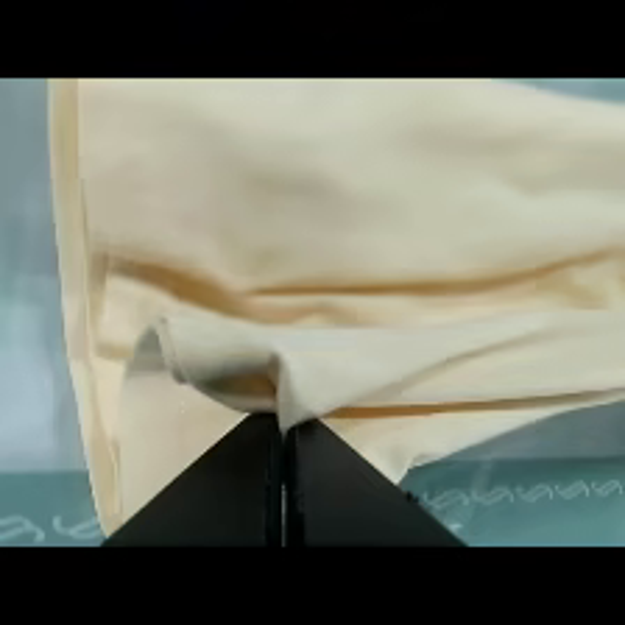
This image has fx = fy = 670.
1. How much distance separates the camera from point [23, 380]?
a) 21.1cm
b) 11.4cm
a) 21.1cm
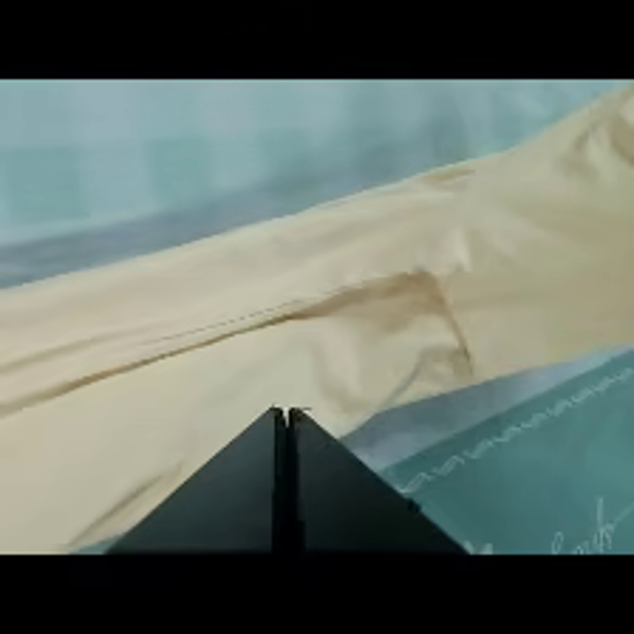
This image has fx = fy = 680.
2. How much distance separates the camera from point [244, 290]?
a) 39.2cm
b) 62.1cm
a) 39.2cm
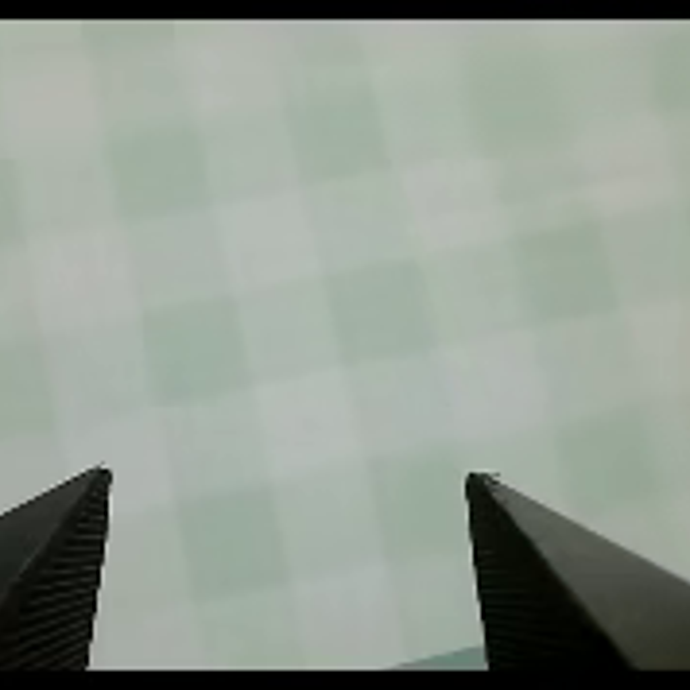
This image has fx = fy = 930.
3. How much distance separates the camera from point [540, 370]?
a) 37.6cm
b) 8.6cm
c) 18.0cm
a) 37.6cm
